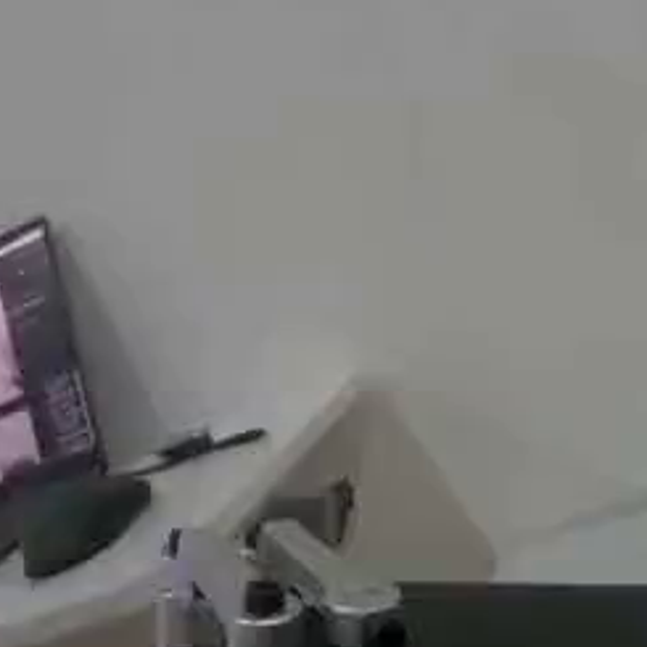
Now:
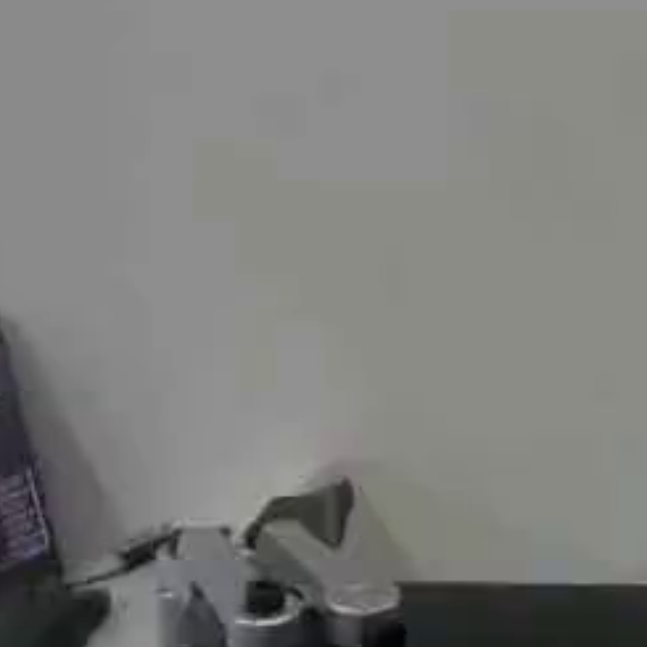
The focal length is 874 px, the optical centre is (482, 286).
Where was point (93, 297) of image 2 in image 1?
[137, 206]
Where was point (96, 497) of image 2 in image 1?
[139, 400]
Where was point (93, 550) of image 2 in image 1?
[135, 448]
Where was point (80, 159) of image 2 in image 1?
[126, 70]
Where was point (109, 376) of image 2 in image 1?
[152, 284]
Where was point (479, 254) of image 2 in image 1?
[514, 173]
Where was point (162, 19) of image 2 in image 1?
out of view
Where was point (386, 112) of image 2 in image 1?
[426, 27]
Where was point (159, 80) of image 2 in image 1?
out of view
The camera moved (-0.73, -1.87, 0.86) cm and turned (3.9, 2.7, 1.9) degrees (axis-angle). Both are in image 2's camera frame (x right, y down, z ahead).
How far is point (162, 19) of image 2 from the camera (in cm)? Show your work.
Match in image 1: out of view, so can't triangulate
Estimated depth ≈ 73.7 cm
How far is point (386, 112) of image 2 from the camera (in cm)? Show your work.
Match in image 1: (426, 27)
Lens distortion: small
Without the rotation = (426, 27) rotated by (-3.9, -2.7, -1.9) degrees = (378, 92)
Shift in y = 92 − 112 = -20 px
Pixels from centre = 92 − 286 = -194 px
Depth = (focal length × move down − pixels from centre × move ahead) / shift = (874 × (-1.87) − (-194) × 0.86) / (-20) = (-1634.38 − (-166.84)) / (-20) = -1467.54 / (-20) = 73.4 cm
